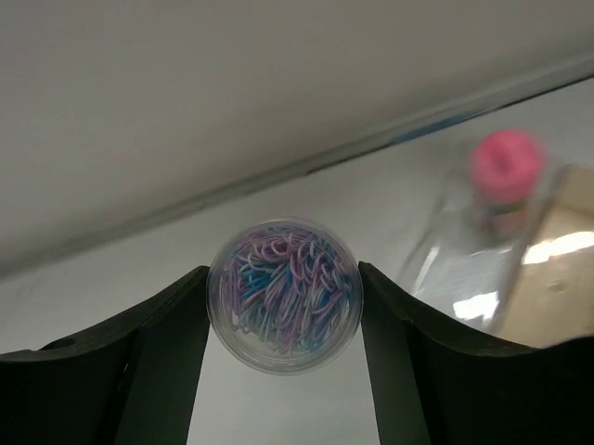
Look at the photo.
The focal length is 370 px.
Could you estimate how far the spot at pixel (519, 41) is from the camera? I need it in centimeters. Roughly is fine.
32cm or so.
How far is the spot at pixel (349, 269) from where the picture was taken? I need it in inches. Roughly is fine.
5in, roughly.
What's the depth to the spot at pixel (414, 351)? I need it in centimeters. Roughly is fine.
8cm or so.
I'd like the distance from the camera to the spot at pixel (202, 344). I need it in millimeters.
Somewhere near 130mm.
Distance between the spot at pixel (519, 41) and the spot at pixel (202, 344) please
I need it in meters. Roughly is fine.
They're about 0.36m apart.
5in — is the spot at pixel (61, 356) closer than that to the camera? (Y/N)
Y
